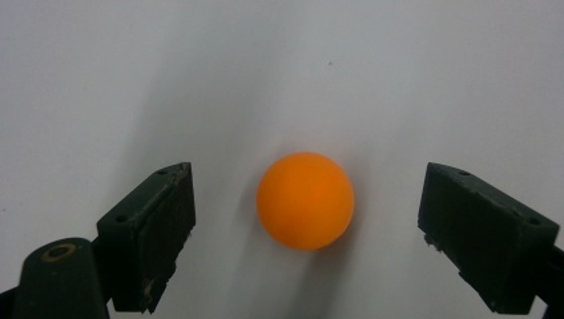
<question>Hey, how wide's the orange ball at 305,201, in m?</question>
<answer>About 0.04 meters</answer>
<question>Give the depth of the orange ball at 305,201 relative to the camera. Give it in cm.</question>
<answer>About 11 centimeters</answer>
